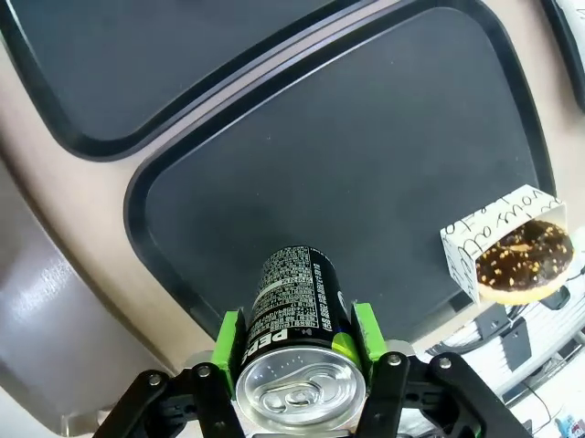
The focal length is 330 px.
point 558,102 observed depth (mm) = 227
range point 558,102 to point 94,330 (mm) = 497
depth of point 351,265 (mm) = 265
